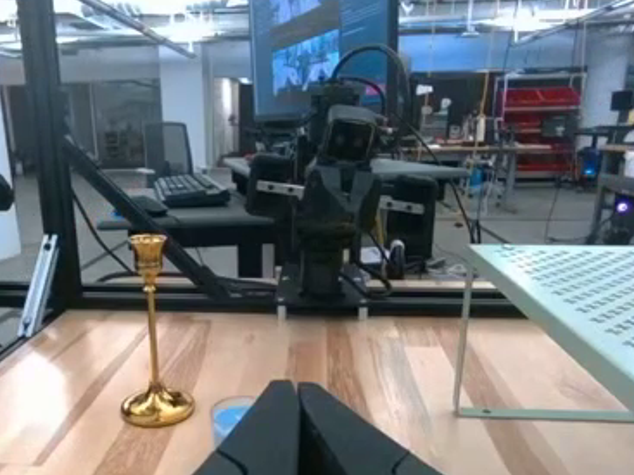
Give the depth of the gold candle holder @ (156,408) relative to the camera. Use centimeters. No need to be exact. 49
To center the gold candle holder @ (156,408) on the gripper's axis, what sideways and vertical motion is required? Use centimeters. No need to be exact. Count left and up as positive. +9, -20
